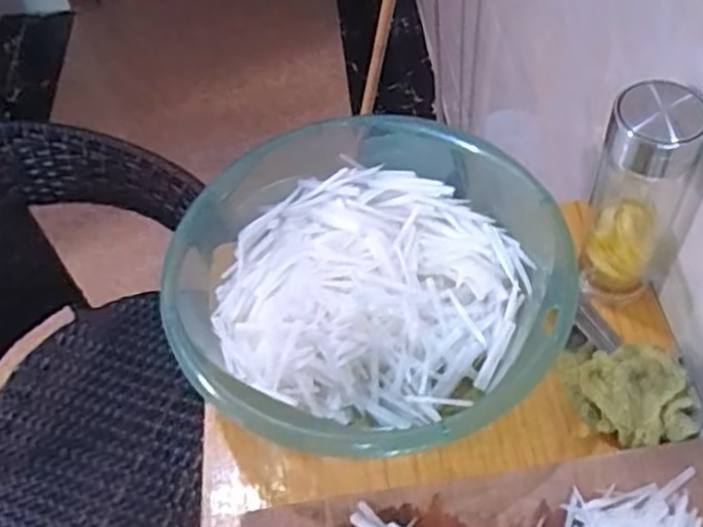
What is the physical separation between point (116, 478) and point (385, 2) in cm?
79.7

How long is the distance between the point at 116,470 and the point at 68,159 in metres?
0.403

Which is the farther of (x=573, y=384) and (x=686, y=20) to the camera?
(x=573, y=384)

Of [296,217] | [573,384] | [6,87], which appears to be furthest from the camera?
[6,87]

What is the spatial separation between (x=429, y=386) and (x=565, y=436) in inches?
4.53

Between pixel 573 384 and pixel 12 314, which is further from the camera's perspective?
pixel 12 314

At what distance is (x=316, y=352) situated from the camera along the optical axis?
56.2 cm

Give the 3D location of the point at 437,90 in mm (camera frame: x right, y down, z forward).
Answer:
(183, -370, 1488)

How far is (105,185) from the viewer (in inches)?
38.30

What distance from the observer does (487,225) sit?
615 mm

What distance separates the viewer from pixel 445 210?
2.037ft

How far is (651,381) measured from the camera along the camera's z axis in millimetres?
531

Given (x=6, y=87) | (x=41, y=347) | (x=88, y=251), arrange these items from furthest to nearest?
1. (x=6, y=87)
2. (x=88, y=251)
3. (x=41, y=347)

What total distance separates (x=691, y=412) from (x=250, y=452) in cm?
34.2

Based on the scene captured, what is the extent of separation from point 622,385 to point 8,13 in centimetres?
231.3

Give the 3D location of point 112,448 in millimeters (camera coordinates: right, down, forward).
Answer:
(-309, 241, 966)

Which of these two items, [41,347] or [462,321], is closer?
[462,321]

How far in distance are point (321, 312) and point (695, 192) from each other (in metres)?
0.304

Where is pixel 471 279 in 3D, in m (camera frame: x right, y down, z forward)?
(0.102, 0.014, 0.597)

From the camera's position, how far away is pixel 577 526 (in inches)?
19.10

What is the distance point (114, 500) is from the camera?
0.920m

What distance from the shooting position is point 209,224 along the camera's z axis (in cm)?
60.1

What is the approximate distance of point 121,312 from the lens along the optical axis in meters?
1.083
